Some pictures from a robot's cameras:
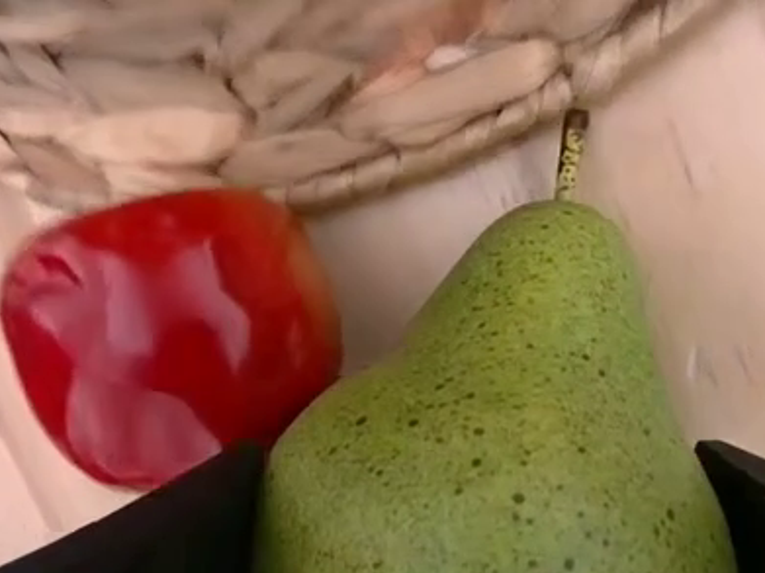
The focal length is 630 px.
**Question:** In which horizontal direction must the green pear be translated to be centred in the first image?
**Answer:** Left.

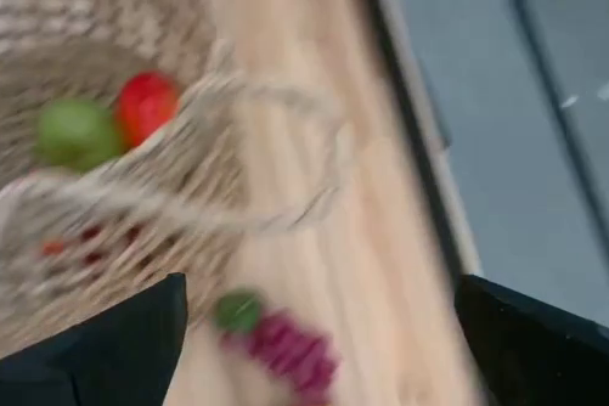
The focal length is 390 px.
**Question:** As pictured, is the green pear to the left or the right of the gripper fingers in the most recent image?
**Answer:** Left.

